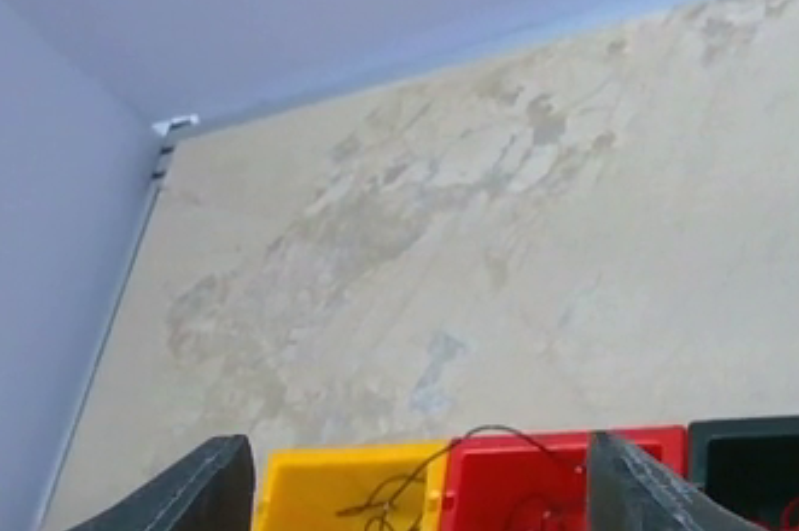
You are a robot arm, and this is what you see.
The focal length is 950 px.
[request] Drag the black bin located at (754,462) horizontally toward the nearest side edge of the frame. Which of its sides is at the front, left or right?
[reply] right
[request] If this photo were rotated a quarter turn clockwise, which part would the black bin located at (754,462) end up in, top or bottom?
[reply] bottom
